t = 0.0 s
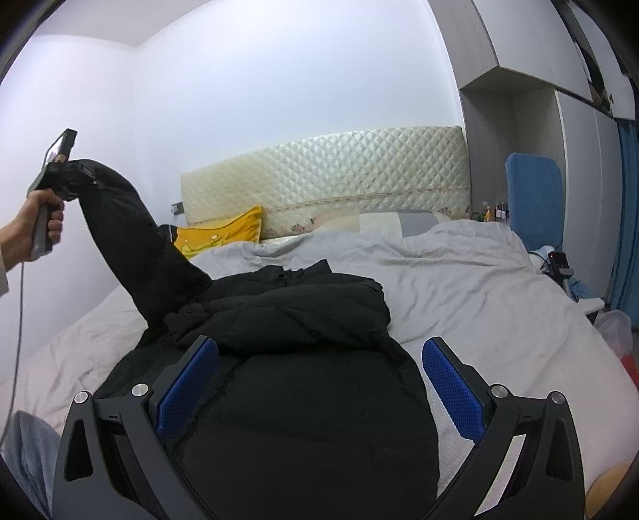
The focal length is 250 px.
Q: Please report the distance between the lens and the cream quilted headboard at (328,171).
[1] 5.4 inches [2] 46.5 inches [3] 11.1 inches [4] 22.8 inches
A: 2
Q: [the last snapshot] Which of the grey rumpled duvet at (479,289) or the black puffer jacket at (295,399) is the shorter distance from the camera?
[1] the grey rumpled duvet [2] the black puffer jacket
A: 2
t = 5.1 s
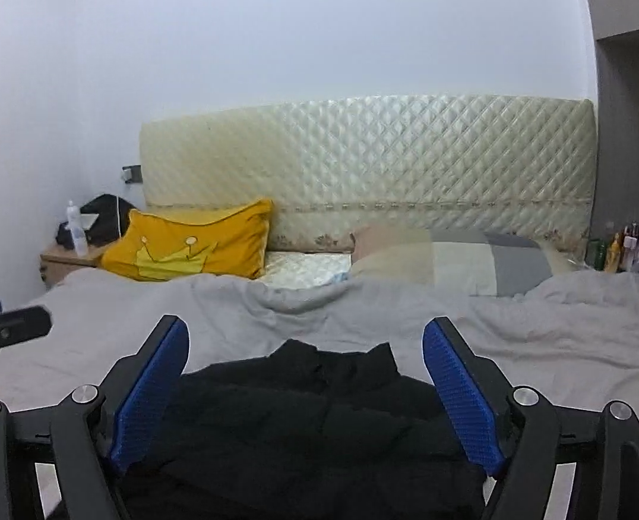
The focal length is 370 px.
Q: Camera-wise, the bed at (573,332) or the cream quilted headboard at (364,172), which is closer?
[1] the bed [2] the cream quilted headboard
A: 1
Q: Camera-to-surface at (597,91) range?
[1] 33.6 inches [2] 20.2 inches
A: 1
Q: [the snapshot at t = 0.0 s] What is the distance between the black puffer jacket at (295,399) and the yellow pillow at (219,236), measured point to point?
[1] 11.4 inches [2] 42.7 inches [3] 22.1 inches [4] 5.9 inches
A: 2
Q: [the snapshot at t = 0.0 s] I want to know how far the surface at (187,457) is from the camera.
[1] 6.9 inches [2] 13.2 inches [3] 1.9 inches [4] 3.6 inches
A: 1
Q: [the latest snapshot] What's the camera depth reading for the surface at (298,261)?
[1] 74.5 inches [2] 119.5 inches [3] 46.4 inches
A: 3
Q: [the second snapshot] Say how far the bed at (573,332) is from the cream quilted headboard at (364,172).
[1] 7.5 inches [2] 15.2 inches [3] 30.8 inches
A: 3
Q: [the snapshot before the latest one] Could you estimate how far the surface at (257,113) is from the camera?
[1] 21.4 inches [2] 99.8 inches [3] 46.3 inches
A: 3
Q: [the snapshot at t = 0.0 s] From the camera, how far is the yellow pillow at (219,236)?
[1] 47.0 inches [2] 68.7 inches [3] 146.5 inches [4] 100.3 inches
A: 1
